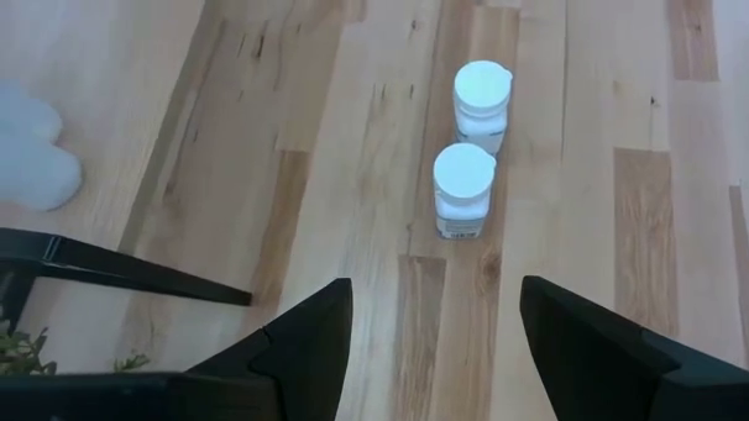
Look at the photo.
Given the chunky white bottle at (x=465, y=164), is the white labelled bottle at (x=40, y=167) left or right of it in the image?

Left

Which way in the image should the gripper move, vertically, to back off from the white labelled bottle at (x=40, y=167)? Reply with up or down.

Down

